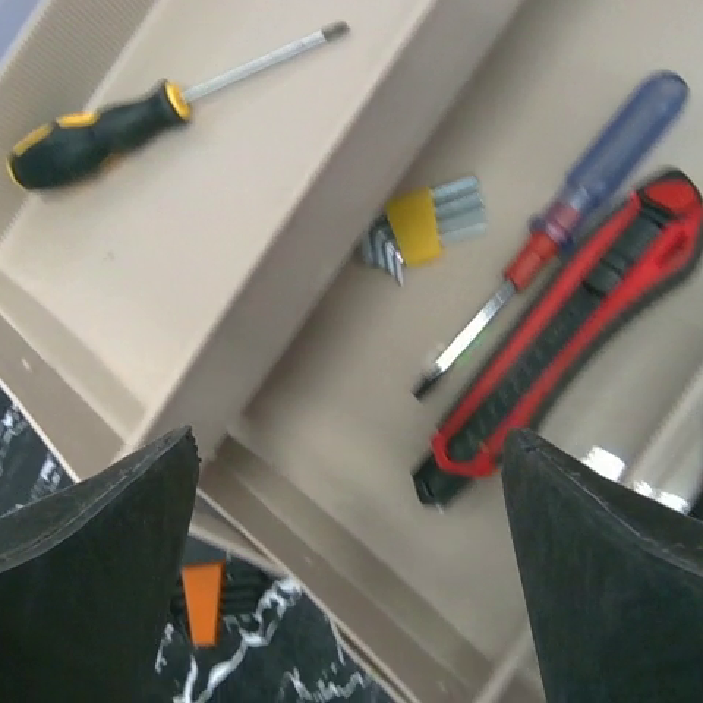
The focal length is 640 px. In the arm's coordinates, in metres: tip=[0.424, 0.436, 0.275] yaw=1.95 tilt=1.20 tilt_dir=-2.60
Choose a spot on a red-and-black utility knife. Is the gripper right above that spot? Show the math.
Red-and-black utility knife: at (636, 257)
Where the gripper would land: (458, 483)
Offset right in the picture ≈ 0.074 m
Offset up in the picture ≈ 0.078 m
Picture right, in the arm's axes = (cos(yaw), sin(yaw)) = (cos(1.95), sin(1.95)) = (-0.370, 0.929)
Picture up, in the arm's axes = (-sin(yaw), cos(yaw)) = (-0.929, -0.370)
Move = offset right × picture right + offset up × picture up = 0.074 × (-0.370, 0.929) + 0.078 × (-0.929, -0.370) = (-0.100, 0.040) m
New position = tip + move = (0.424, 0.436) + (-0.100, 0.040) = (0.324, 0.476) m
Distance to move = √((-0.100)² + 0.040²) = 0.108 m
Lined up (within 0.02 m)? 0.108 ≥ 0.02, so no
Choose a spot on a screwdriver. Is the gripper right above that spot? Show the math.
Screwdriver: at (72, 145)
Where the gripper would land: (458, 483)
Offset right in the picture ≈ -0.138 m
Offset up in the picture ≈ 0.138 m
Picture right, in the arm's axes = (cos(yaw), sin(yaw)) = (cos(1.95), sin(1.95)) = (-0.370, 0.929)
Picture up, in the arm's axes = (-sin(yaw), cos(yaw)) = (-0.929, -0.370)
Move = offset right × picture right + offset up × picture up = -0.138 × (-0.370, 0.929) + 0.138 × (-0.929, -0.370) = (-0.077, -0.179) m
New position = tip + move = (0.424, 0.436) + (-0.077, -0.179) = (0.347, 0.257) m
Distance to move = √((-0.077)² + (-0.179)²) = 0.195 m
Lined up (within 0.02 m)? 0.195 ≥ 0.02, so no
